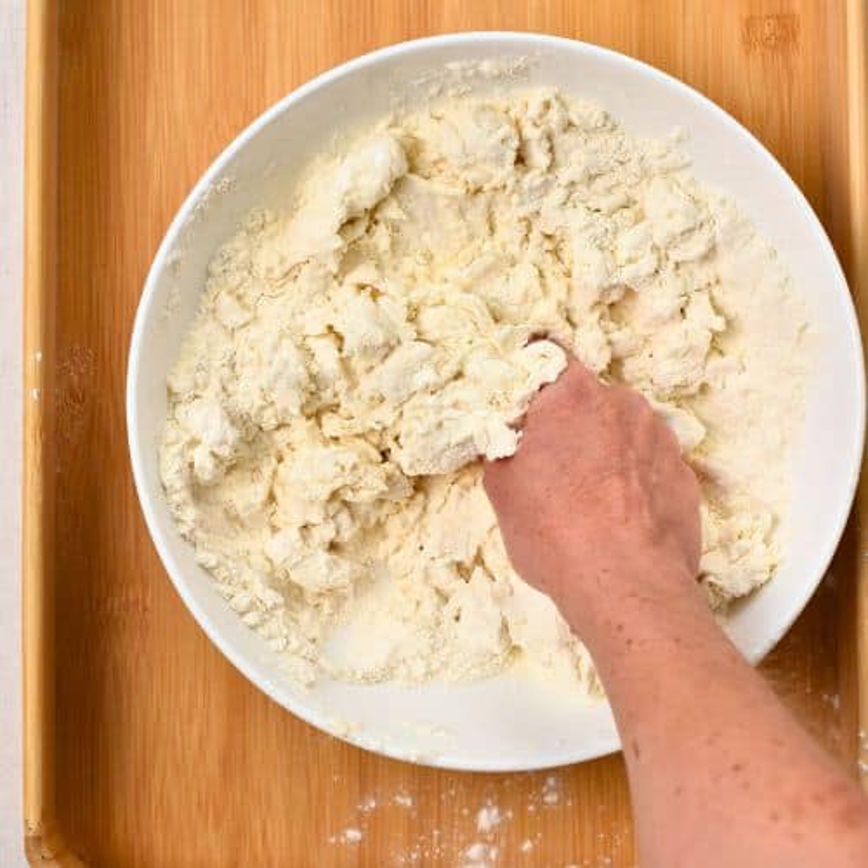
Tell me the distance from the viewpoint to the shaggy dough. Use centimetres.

67.0 cm

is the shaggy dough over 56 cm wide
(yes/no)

no

